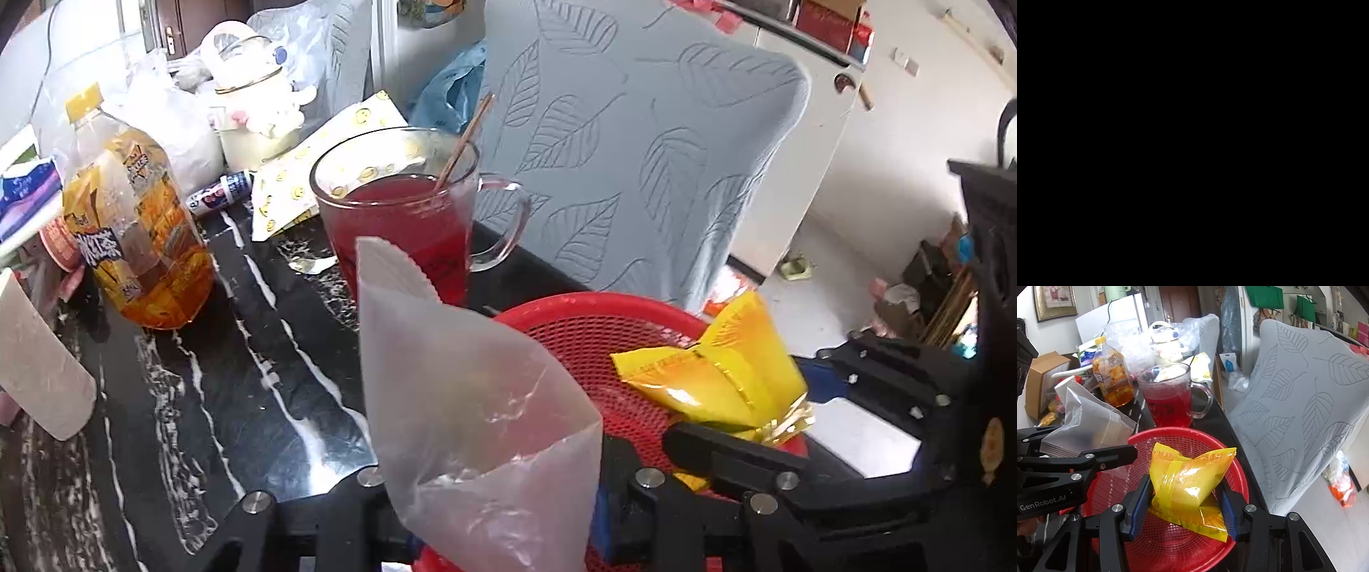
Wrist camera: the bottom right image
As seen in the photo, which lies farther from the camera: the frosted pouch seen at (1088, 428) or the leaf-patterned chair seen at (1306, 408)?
leaf-patterned chair
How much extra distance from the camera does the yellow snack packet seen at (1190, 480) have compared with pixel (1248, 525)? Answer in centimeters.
2.9
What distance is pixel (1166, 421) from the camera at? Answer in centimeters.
24.9
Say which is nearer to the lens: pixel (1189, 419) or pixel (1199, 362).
pixel (1189, 419)
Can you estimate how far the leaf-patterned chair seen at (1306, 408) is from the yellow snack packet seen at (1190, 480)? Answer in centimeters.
36.8
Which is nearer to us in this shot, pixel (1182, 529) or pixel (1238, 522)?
pixel (1238, 522)
